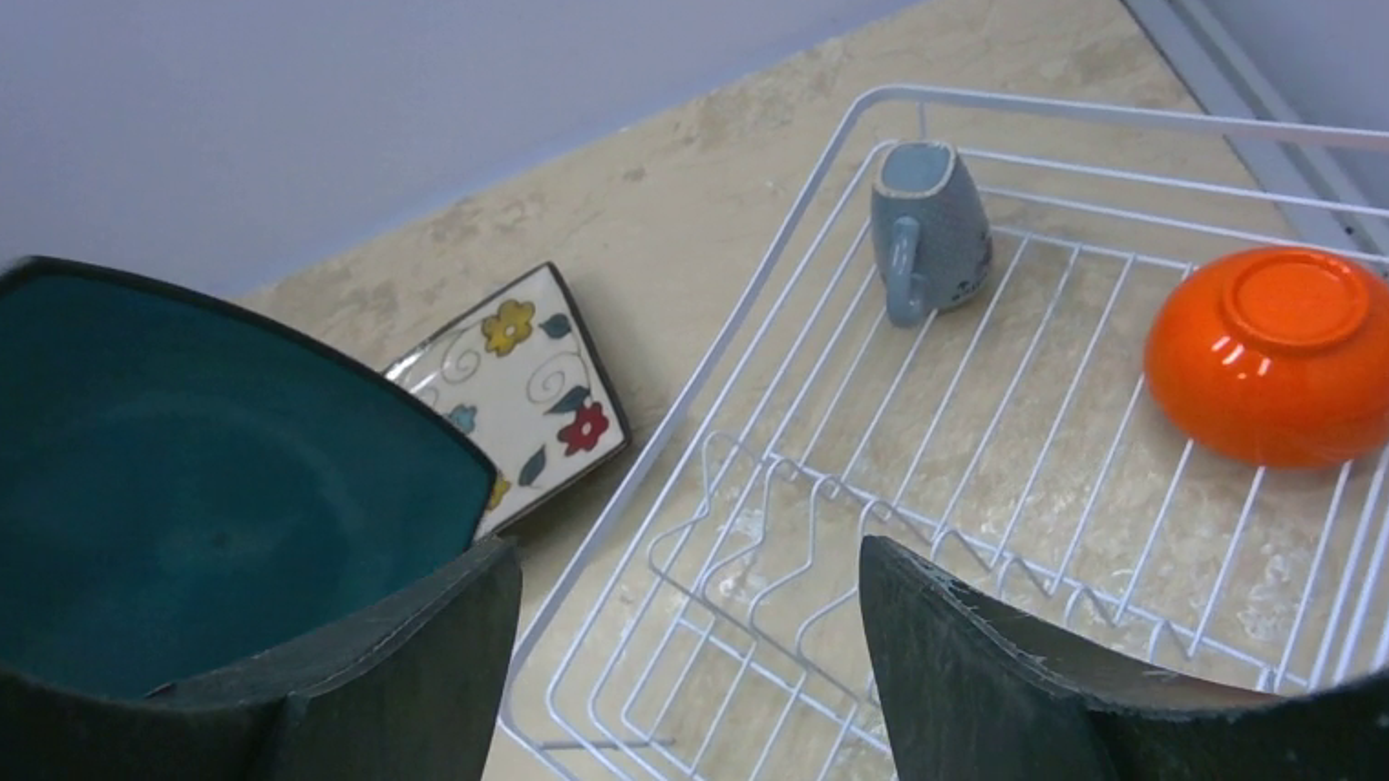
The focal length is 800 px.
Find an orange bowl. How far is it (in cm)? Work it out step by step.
Pixel: (1282, 346)
Edge pixels: (1282, 247), (1282, 467)
Size in pixels = 467 - 247 = 220 px
Physical size: about 10.0 cm
Depth = focal length * physical size / size in pixels = 800 * 10.0 / 220 = 36.4 cm
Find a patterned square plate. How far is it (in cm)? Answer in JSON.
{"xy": [507, 374], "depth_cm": 59.8}
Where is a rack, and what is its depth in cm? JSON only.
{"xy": [964, 434], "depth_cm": 46.2}
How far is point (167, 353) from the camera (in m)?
0.242
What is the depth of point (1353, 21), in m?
0.450
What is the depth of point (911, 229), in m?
0.428
